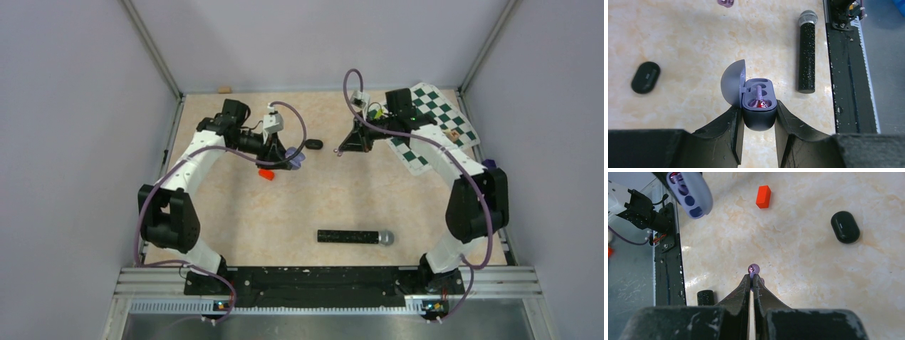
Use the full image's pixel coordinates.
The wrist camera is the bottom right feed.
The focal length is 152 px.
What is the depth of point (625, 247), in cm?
63.5
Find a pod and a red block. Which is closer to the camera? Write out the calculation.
Pod: at (845, 227), depth ≈ 27.9 cm
Red block: at (763, 196), depth ≈ 37.2 cm
Comparison: 27.9 < 37.2
Closer: pod
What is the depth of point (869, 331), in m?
0.244
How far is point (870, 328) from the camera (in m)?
0.245
